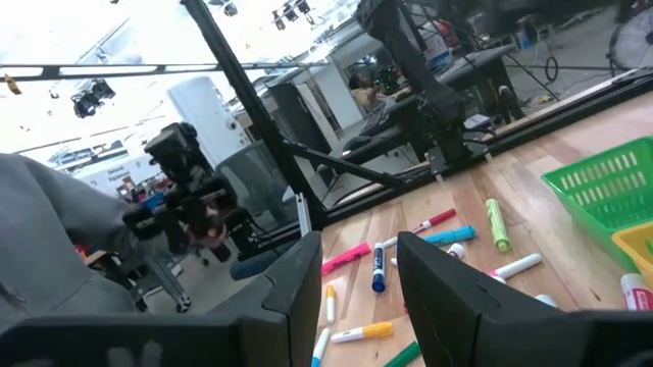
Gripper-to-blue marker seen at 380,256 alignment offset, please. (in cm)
Translate 7.0 cm to the right and 23.1 cm down.
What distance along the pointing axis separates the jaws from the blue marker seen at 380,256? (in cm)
35.4 cm forward.
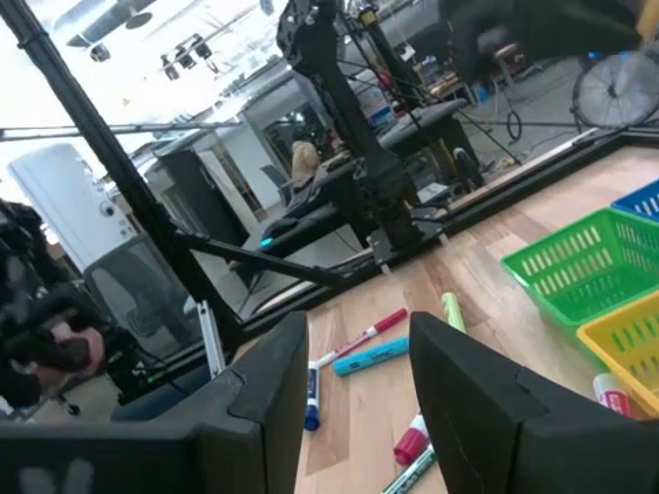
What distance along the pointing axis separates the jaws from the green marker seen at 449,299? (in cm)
36.7 cm forward.
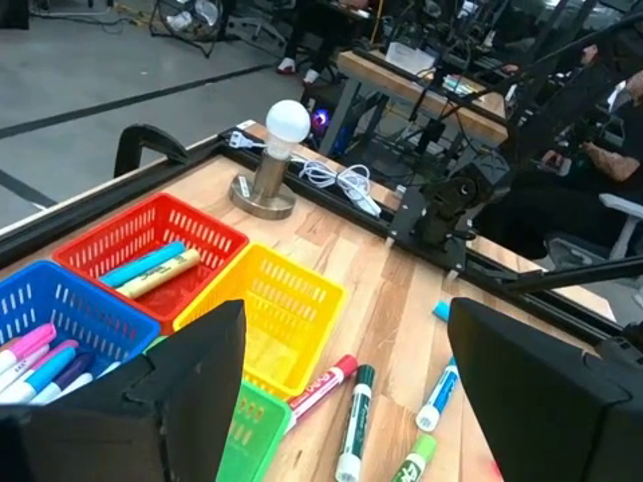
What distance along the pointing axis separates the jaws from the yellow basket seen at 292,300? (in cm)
31.9 cm forward.
